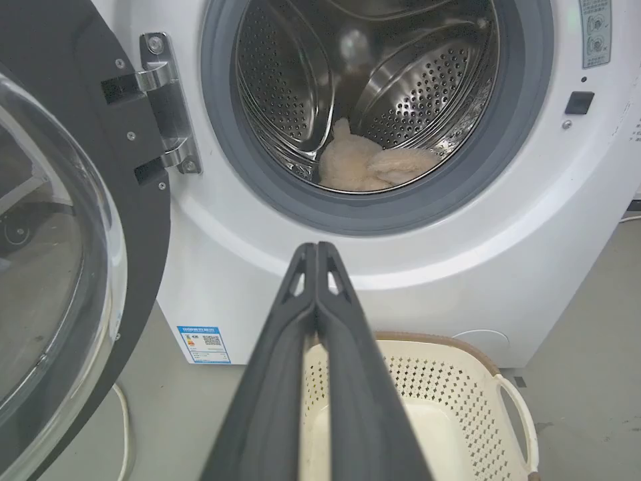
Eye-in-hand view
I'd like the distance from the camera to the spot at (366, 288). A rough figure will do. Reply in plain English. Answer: The camera is separated from the spot at (366, 288) by 46 cm.
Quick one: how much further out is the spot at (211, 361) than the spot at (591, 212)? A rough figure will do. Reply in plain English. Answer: Subtracting the depth of the spot at (591, 212) from that of the spot at (211, 361) gives 23 cm.
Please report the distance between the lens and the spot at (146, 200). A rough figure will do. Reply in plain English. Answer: Along the camera's viewing axis, the spot at (146, 200) is 31 cm out.
